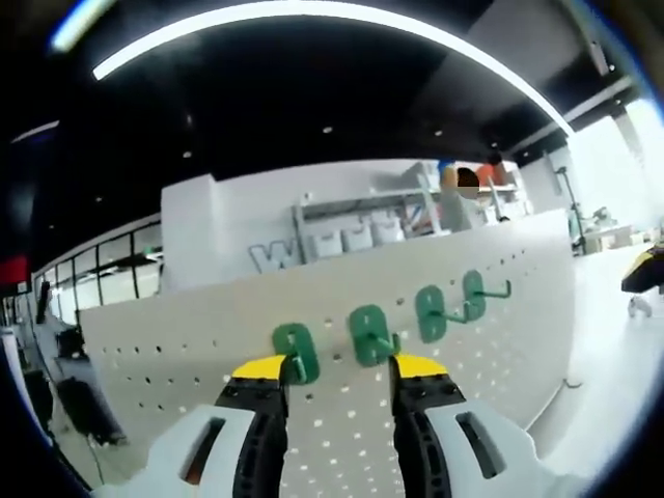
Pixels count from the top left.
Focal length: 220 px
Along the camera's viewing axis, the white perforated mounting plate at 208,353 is 12cm out.
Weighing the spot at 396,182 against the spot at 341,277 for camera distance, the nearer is the spot at 341,277.
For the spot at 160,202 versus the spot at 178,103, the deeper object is the spot at 160,202.
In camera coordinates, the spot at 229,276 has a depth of 234cm.
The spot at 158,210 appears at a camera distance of 244cm.
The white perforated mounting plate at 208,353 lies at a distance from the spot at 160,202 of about 333cm.
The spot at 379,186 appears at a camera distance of 291cm.
